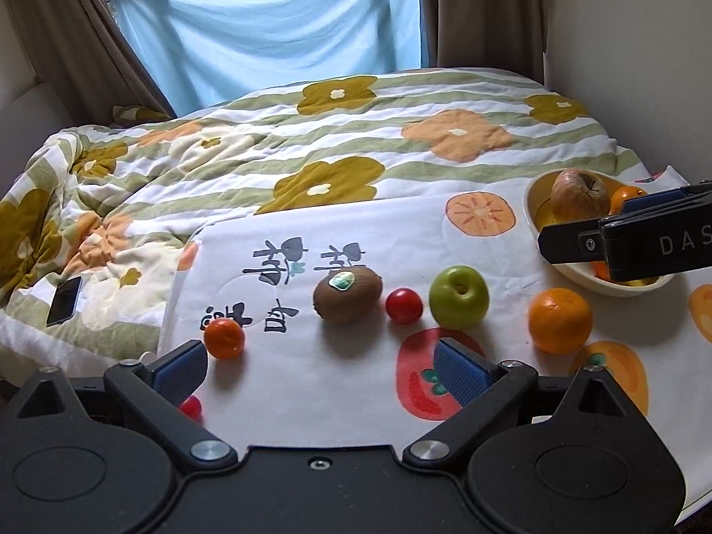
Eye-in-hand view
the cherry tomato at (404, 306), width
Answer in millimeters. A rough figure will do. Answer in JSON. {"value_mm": 32}
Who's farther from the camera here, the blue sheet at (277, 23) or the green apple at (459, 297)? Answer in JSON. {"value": "blue sheet"}
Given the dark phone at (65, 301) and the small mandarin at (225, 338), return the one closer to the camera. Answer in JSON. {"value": "small mandarin"}
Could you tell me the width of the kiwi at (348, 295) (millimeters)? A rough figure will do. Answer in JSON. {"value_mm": 61}
